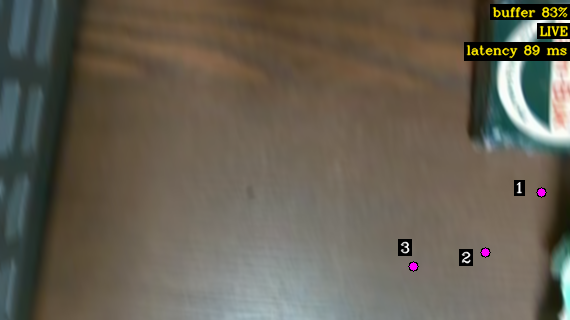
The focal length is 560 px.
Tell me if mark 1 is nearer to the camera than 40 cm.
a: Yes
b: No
a
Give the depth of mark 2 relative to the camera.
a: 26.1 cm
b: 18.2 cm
a
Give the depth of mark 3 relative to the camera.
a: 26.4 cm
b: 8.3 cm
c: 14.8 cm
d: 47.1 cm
a
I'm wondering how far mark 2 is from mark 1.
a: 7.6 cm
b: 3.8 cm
b
